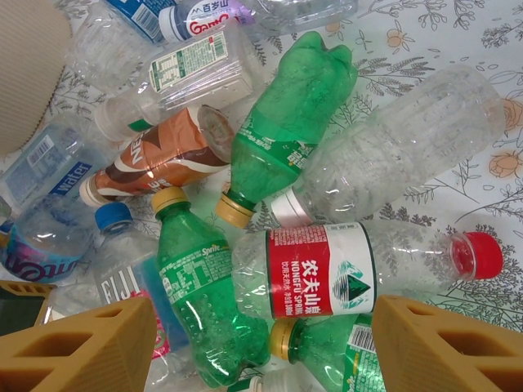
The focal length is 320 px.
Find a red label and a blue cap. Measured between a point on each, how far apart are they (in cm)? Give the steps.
Red label: at (298, 252), depth ~ 20.4 cm
Blue cap: at (109, 214), depth ~ 29.6 cm
Offset in the image plane ~ 16.5 cm
Depth offset = 29.6 - 20.4 = 9.2 cm
Total distance = sqrt(offset in the image plane**2 + depth offset**2) = sqrt(16.5**2 + 9.2**2) = 18.9 cm
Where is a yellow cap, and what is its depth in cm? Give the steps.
Position in the image: (173, 195)
Edges: (152, 204), (184, 191)
Size in the image = sqrt((184 - 152)**2 + (204 - 191)**2) = 35 px
Physical size ~ 2.9 cm
Depth = focal length * physical size / size in the image = 320 * 2.9 / 35 = 26.5 cm
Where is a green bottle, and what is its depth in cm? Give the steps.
Position in the image: (230, 340)
Edges: (167, 188), (241, 370)
Size in the image = sqrt((241 - 167)**2 + (370 - 188)**2) = 196 px
Physical size ~ 15.3 cm
Depth = focal length * physical size / size in the image = 320 * 15.3 / 196 = 25.0 cm
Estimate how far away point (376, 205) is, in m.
0.223
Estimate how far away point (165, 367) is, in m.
0.269
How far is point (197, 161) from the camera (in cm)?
25.7
